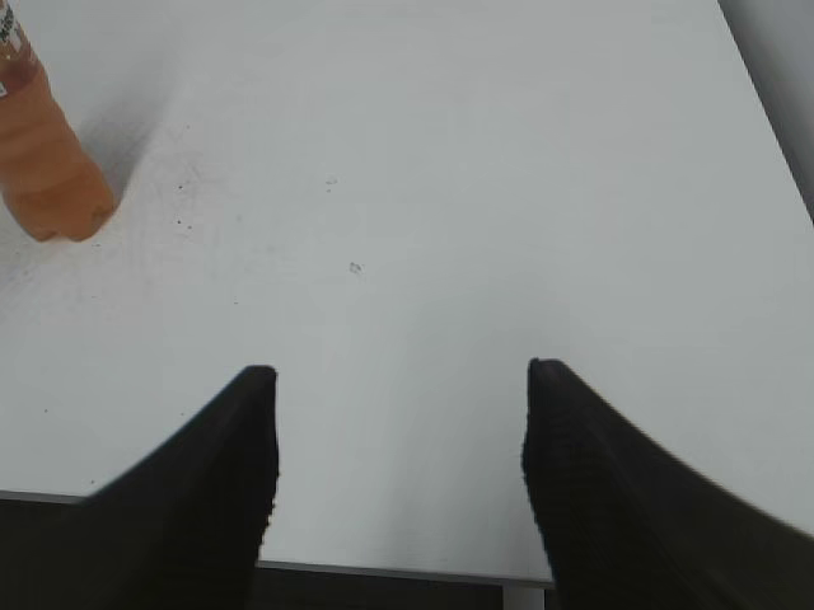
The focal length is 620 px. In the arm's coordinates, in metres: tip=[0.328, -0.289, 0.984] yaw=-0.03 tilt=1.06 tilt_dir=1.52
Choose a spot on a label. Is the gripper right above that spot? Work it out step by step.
Label: pixel (18, 60)
Where the gripper would land: (384, 608)
Gap right in the image: about -0.201 m
Gap up in the image: about 0.251 m
Image right, in the arm's axes = (cos(yaw), sin(yaw)) = (cos(-0.03), sin(-0.03)) = (1.000, -0.030)
Image up, in the arm's axes = (-sin(yaw), cos(yaw)) = (0.030, 1.000)
Move = gap right * image right + gap up * image up = -0.201 * (1.000, -0.030) + 0.251 * (0.030, 1.000) = (-0.193, 0.257) m
New position = tip + move = (0.328, -0.289) + (-0.193, 0.257) = (0.135, -0.032) m
Length of the move = sqrt((-0.193)^2 + 0.257^2) = 0.321 m
Lined up (within 0.02 m)? 0.321 >= 0.02, so no
